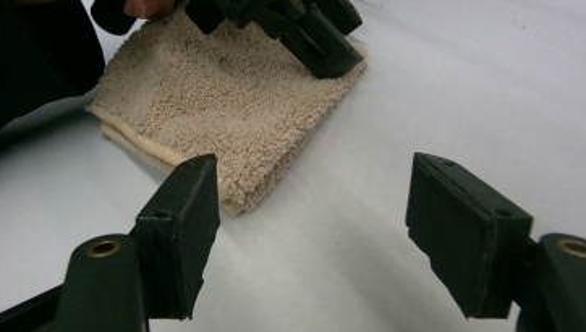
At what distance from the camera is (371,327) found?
0.423 ft

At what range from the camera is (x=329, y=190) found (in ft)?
0.54

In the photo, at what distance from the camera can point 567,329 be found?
0.171 feet

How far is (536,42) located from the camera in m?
0.20

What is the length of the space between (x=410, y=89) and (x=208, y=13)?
0.12 meters

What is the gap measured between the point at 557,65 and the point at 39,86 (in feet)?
0.91

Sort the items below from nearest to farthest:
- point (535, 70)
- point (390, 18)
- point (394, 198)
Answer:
point (394, 198), point (535, 70), point (390, 18)

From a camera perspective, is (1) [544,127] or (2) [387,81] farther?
(2) [387,81]

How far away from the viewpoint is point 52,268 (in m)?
0.16

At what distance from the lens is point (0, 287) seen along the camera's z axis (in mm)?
162

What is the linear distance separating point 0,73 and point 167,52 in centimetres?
8.4

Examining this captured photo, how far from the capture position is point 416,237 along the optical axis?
0.318ft

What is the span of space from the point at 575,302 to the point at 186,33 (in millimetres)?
207

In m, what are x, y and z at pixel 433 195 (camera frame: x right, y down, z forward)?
(0.035, 0.007, 0.088)

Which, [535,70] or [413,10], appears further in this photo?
[413,10]

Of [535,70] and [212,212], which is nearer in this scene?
[212,212]

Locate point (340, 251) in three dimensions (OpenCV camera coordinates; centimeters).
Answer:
(2.0, 3.5, 14.7)

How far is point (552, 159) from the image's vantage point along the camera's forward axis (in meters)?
0.15

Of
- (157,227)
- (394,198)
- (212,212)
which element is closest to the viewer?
(157,227)

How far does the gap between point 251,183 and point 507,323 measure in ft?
0.36

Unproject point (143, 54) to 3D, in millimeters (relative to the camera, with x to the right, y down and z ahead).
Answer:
(-90, -67, 206)

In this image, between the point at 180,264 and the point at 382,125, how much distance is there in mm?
137

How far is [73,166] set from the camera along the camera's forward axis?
20.2 cm
